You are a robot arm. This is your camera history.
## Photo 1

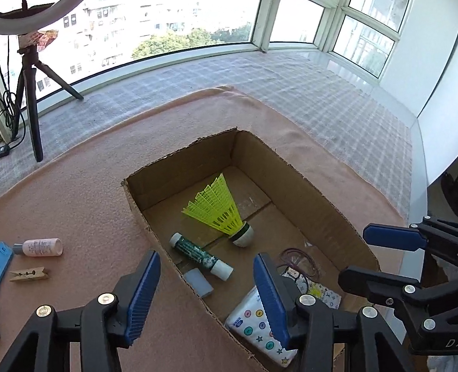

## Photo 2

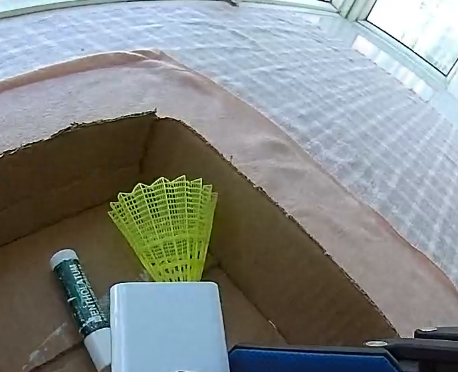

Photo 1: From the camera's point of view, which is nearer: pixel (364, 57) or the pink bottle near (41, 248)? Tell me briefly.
Pretty sure it's the pink bottle near (41, 248).

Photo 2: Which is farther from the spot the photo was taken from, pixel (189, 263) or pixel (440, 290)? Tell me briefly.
Pixel (440, 290) is further.

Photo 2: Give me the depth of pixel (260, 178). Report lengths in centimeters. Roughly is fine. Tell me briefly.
It's 36 centimeters away.

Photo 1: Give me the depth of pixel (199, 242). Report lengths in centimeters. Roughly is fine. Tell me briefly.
The camera is 24 centimeters from pixel (199, 242).

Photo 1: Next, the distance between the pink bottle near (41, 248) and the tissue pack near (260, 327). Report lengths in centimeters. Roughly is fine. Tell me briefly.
I'd say 25 centimeters.

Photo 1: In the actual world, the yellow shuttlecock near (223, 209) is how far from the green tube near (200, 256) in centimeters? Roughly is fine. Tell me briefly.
About 5 centimeters.

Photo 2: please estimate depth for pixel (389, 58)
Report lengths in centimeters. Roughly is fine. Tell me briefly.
About 115 centimeters from the camera.

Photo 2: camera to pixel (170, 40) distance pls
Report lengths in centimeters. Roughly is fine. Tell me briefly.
That's 56 centimeters.

